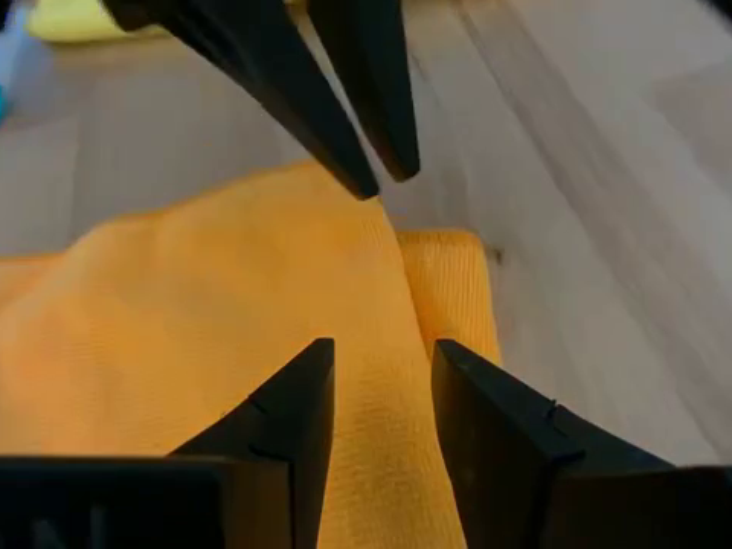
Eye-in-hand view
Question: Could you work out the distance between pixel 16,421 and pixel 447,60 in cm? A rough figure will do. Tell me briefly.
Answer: ~22 centimetres

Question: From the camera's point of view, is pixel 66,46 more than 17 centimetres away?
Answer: yes

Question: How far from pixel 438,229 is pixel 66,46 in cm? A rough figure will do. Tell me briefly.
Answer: It's about 25 centimetres.

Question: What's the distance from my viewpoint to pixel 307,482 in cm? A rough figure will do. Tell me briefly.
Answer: 7 centimetres.

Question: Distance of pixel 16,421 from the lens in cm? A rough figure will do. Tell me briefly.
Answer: Depth: 16 centimetres.

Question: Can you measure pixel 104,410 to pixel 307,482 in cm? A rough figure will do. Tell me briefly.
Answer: Somewhere around 12 centimetres.

